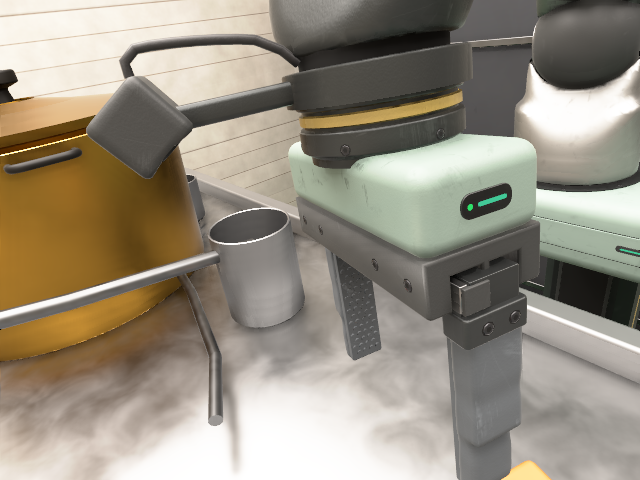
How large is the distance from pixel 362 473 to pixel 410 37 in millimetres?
353

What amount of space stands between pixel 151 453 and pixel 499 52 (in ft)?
3.46

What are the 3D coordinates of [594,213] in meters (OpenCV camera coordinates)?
(0.305, -0.029, 0.466)

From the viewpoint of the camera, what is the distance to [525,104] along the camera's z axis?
0.53 m

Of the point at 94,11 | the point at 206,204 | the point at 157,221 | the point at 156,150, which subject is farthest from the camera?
the point at 94,11

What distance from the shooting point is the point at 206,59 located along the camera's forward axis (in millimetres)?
2383

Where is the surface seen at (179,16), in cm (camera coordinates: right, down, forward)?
(-74.8, -118.9, 223.3)

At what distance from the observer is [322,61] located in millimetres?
139

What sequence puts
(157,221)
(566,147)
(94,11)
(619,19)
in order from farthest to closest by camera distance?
(94,11) → (157,221) → (566,147) → (619,19)

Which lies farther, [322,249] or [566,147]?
[322,249]

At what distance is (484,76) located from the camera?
1042 mm

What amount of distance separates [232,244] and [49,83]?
1996 mm

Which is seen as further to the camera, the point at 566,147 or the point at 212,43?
the point at 566,147

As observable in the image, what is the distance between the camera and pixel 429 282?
12.4cm

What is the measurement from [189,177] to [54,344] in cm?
49.1

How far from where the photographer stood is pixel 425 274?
0.12 meters

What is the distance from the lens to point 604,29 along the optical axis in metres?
0.44

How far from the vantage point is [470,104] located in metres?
1.10

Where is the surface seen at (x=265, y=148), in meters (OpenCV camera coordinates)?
(-0.361, -0.606, 2.782)

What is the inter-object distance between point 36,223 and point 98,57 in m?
1.92

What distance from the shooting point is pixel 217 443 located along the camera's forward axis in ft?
1.35

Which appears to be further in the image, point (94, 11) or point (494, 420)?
point (94, 11)

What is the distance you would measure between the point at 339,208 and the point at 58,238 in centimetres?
49.5
